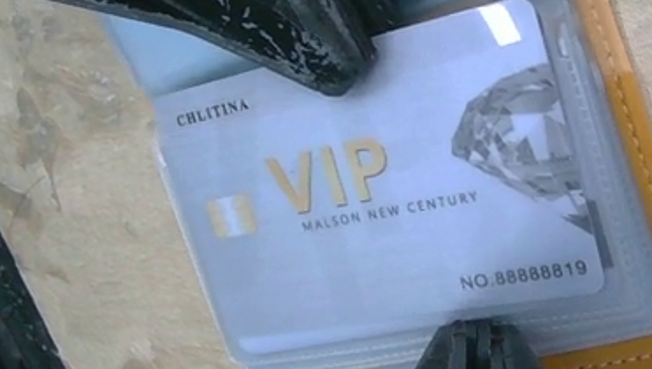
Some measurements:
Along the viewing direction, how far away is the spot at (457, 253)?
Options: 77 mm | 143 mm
143 mm
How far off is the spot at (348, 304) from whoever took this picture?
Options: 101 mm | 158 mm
158 mm
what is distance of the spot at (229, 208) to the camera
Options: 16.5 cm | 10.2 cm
16.5 cm
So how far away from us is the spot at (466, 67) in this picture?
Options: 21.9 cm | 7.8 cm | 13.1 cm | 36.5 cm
13.1 cm
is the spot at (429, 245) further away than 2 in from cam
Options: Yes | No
Yes
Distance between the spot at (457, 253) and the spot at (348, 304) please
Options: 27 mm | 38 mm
27 mm
